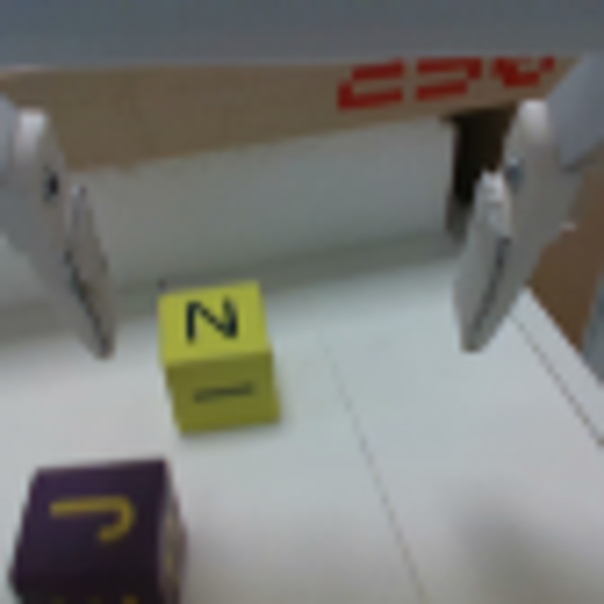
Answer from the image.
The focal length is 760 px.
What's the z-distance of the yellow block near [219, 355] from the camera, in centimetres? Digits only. 22.7
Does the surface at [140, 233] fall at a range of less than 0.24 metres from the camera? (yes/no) No
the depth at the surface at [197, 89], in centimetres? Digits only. 24.0
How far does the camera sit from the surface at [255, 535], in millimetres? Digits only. 222
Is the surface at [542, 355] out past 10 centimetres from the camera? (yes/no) Yes
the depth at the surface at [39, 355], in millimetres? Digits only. 279
